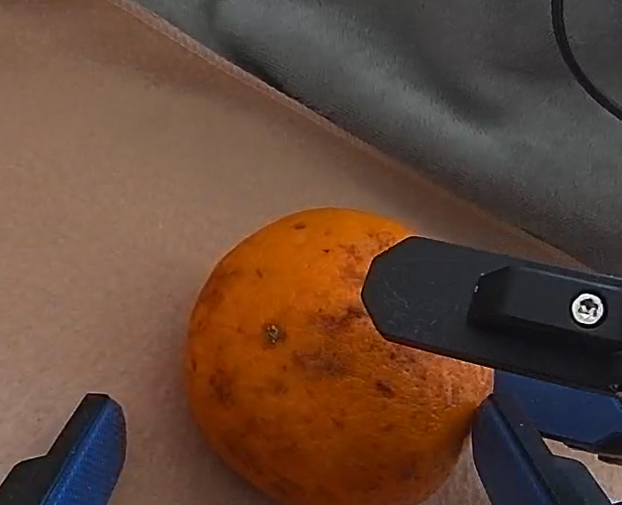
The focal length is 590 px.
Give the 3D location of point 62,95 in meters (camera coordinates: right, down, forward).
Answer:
(-0.077, -0.049, 0.165)

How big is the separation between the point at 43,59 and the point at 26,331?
0.307 ft

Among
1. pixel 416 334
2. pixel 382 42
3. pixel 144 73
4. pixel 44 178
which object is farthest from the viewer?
pixel 382 42

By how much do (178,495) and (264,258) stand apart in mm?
56

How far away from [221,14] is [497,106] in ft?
0.365

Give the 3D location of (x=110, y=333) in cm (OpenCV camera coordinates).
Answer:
(-4.8, 1.9, 13.3)

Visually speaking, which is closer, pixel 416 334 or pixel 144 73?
pixel 416 334

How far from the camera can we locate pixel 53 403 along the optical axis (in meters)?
0.115

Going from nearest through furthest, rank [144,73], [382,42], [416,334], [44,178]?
[416,334], [44,178], [144,73], [382,42]

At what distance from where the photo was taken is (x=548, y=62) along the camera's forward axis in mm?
199

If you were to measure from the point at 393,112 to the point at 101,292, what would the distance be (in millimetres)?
130

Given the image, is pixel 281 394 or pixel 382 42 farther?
pixel 382 42

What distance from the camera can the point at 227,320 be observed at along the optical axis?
0.116 metres

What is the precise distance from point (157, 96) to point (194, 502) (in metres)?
0.130

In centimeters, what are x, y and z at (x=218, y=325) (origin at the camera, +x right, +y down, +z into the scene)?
(-1.9, 1.5, 11.7)

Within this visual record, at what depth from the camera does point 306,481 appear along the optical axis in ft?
0.356

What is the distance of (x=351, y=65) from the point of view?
20.9 cm

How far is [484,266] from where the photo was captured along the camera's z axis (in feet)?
0.305

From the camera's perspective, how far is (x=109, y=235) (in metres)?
0.149

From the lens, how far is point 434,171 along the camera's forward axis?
0.228 metres

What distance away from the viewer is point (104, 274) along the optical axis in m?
0.141

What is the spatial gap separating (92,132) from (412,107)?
11.7 centimetres

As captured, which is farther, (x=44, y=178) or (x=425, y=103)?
(x=425, y=103)
